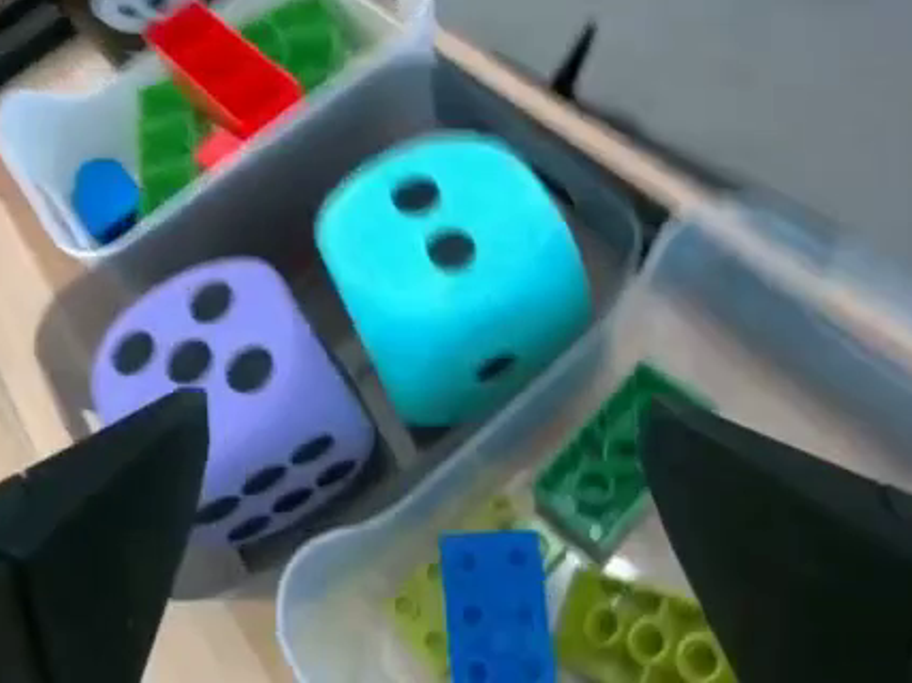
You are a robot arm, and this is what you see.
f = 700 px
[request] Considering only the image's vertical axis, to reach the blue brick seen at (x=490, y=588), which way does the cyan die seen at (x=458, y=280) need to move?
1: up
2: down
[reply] 2
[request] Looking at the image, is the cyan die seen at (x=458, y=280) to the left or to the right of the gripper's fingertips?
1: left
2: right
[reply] 2
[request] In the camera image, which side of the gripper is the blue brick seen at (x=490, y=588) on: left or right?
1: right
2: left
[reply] 1
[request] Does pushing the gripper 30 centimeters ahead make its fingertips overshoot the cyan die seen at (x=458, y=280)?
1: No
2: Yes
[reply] 2
